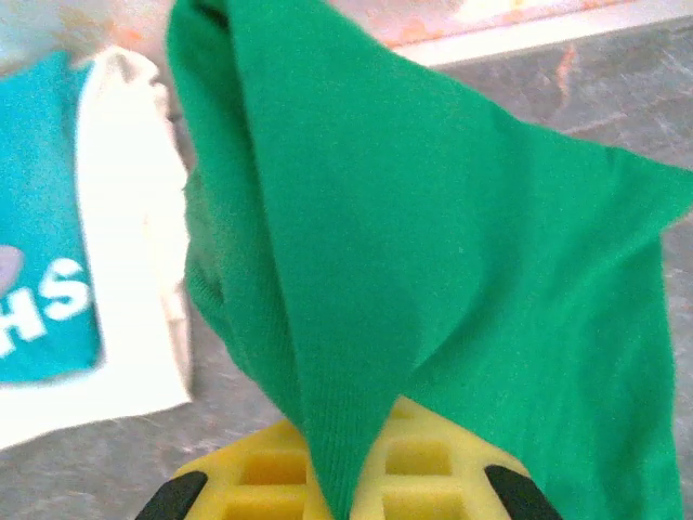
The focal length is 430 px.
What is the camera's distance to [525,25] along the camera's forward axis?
29.0 cm

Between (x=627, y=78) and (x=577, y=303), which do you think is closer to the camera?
(x=577, y=303)

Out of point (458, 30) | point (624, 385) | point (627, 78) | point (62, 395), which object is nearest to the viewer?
point (624, 385)

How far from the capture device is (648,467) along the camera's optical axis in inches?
7.60

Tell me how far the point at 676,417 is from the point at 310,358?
234 millimetres

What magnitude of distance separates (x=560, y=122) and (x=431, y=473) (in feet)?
0.860

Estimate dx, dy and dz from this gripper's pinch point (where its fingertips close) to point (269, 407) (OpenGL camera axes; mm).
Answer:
(-42, -48, -147)

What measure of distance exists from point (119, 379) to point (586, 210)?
0.263m

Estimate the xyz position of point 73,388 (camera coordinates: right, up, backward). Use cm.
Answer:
(-15.0, -7.1, -23.5)

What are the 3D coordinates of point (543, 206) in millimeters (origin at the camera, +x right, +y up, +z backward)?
(100, 27, -210)

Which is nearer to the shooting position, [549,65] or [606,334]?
[606,334]

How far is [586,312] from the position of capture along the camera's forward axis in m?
0.211

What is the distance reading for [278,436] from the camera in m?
0.075

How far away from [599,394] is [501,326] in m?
0.065

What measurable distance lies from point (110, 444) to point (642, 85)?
390mm

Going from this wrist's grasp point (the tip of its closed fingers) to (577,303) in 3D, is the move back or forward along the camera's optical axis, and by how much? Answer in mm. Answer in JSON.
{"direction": "forward", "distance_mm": 115}

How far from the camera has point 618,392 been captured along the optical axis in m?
0.205

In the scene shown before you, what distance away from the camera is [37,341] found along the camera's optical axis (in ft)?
0.762

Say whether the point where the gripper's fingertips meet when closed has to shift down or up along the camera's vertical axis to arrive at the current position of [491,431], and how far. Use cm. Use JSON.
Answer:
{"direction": "down", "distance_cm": 4.1}

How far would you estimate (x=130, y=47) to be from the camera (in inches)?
11.17

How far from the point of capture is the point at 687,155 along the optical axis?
250mm

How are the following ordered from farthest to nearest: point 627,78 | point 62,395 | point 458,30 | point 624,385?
point 458,30 > point 627,78 > point 62,395 > point 624,385

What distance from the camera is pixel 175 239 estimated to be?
26.1cm

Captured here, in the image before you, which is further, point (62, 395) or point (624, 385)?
point (62, 395)

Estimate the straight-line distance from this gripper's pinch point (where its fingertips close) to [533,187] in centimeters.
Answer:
16.7

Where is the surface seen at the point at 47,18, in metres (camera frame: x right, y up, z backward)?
(-0.180, 0.148, -0.258)

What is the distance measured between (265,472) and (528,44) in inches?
12.29
